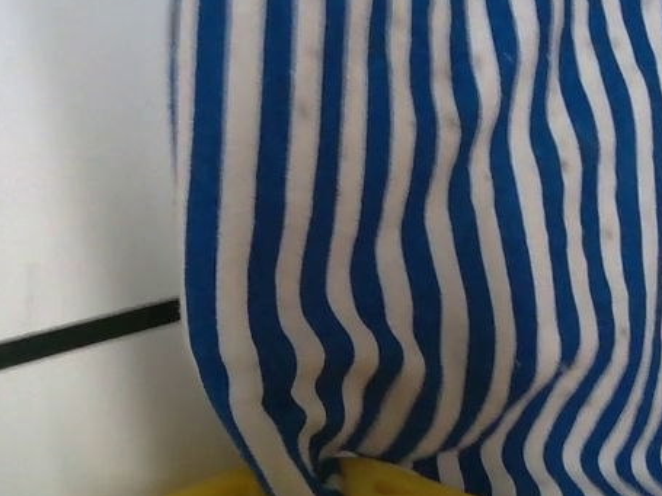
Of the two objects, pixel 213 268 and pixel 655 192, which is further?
pixel 655 192

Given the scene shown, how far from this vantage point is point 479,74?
109 millimetres

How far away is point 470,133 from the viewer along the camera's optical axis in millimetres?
108

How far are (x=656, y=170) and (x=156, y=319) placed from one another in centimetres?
11.3

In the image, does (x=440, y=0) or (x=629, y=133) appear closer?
(x=440, y=0)

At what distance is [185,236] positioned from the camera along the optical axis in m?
0.08

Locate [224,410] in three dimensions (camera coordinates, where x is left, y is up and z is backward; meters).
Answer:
(0.015, -0.023, -0.081)

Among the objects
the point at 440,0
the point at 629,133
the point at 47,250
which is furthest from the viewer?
the point at 629,133

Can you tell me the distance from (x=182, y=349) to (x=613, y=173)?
0.10 m

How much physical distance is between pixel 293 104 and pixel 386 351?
43 millimetres

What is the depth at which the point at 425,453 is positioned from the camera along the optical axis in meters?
0.10

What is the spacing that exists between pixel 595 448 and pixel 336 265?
0.240ft

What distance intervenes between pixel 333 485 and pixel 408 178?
0.171ft

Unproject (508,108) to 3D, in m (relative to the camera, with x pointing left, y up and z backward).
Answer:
(-0.033, 0.026, -0.112)

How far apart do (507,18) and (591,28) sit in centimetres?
2.4

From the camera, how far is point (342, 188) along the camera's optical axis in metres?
0.09

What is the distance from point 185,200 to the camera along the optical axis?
84 millimetres

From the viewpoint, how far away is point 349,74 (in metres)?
0.09

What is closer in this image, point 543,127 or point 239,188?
point 239,188

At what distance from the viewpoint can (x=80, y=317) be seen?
0.08 metres

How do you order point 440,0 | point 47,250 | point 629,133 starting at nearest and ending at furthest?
point 47,250 < point 440,0 < point 629,133

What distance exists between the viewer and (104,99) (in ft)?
0.28

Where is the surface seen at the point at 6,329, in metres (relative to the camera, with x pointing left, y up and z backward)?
(0.045, -0.011, -0.076)
